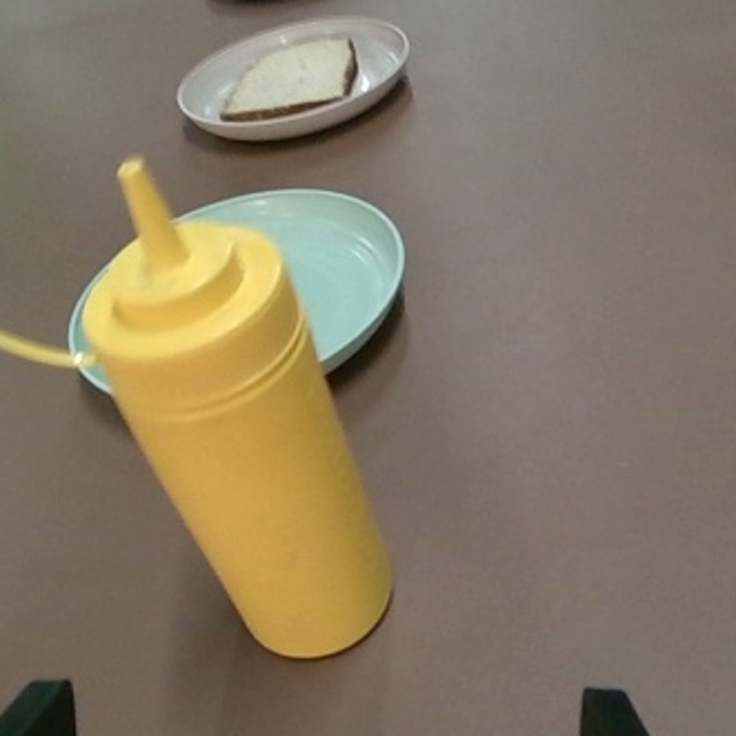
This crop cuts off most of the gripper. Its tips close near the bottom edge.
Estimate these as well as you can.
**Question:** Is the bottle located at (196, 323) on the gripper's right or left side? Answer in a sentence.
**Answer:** Compared with the jaws, the bottle located at (196, 323) is off to the left.

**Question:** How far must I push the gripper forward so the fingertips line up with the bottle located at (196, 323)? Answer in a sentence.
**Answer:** Along where the gripper points, the separation between its tips and the bottle located at (196, 323) is 8 cm.

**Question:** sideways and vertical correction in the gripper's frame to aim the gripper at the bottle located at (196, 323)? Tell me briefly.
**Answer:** Move 4 cm to the left and 7 cm up.

